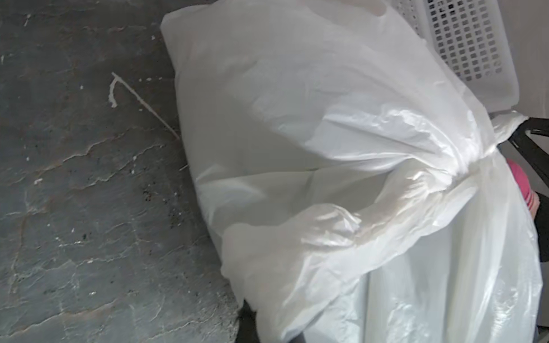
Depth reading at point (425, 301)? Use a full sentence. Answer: Point (425, 301) lies at roughly 146 mm from the camera.
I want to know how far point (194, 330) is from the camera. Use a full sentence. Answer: From where the picture was taken, point (194, 330) is about 297 mm away.
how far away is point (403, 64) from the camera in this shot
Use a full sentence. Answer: The depth of point (403, 64) is 164 mm.
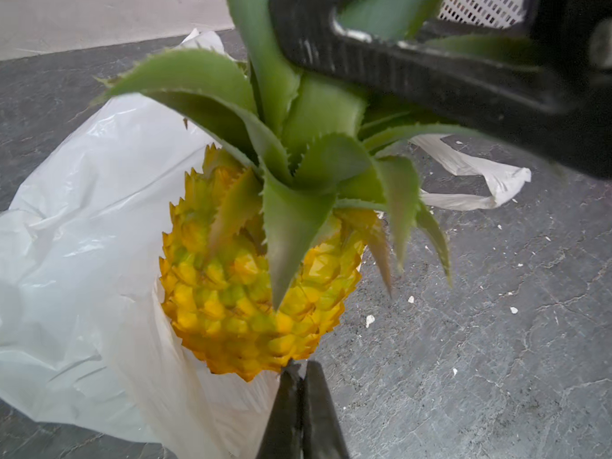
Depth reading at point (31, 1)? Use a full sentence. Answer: Point (31, 1) lies at roughly 425 mm from the camera.
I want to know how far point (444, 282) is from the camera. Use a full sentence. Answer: From where the picture was taken, point (444, 282) is about 342 mm away.
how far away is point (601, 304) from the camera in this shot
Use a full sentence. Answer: The depth of point (601, 304) is 345 mm.
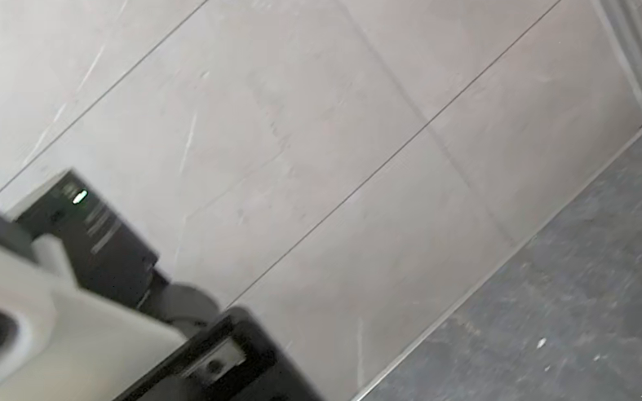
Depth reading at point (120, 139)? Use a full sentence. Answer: Point (120, 139) lies at roughly 661 mm from the camera.
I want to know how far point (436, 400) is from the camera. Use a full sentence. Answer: From where the picture was taken, point (436, 400) is about 591 mm away.
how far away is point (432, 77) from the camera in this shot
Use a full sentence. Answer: The depth of point (432, 77) is 668 mm.
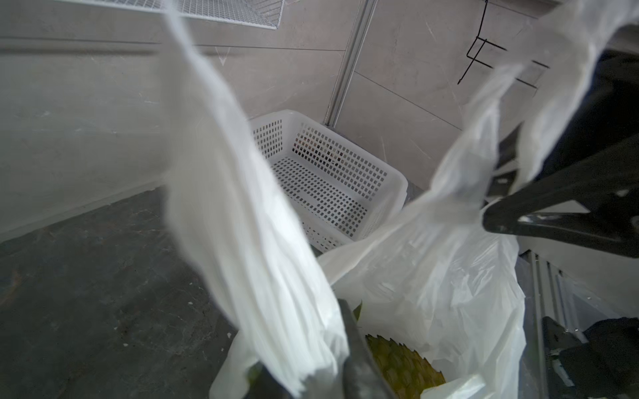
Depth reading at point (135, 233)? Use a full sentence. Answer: Point (135, 233) lies at roughly 358 mm from the camera.
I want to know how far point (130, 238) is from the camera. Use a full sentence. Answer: From where the picture was taken, point (130, 238) is about 351 mm away.
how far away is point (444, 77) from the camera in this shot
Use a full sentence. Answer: The depth of point (444, 77) is 619 mm.
